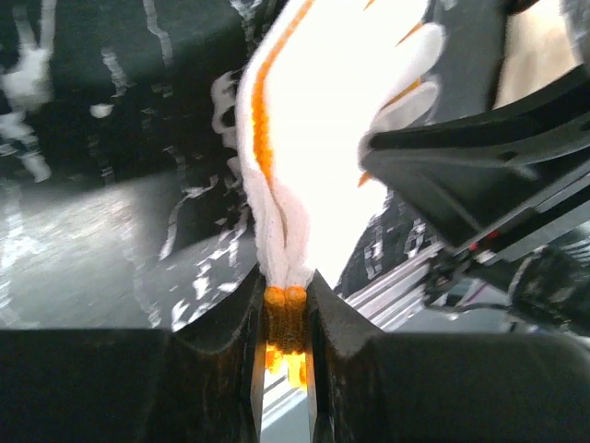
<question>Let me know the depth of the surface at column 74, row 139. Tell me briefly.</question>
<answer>142 millimeters.</answer>
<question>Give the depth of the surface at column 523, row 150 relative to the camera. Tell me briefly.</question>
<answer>The depth is 174 millimeters.</answer>
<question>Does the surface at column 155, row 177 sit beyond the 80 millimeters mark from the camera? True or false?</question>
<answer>true</answer>
